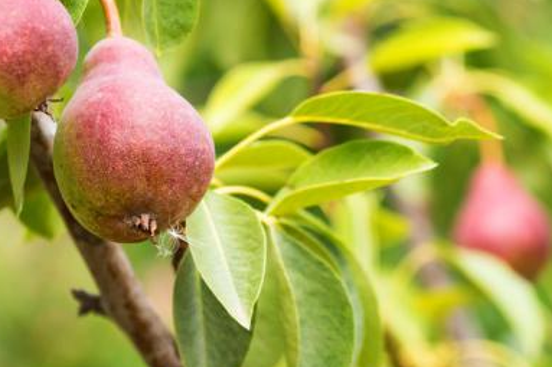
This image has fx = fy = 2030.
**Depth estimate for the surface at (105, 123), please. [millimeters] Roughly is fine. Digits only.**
768

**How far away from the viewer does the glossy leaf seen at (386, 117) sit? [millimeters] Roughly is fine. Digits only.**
908

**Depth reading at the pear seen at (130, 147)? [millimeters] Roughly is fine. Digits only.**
765

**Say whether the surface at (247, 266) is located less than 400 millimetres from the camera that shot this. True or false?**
false

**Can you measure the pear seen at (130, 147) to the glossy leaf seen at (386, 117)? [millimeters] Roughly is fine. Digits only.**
184

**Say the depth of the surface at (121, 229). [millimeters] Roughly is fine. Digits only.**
771

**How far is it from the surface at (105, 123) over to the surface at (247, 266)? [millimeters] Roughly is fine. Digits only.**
103

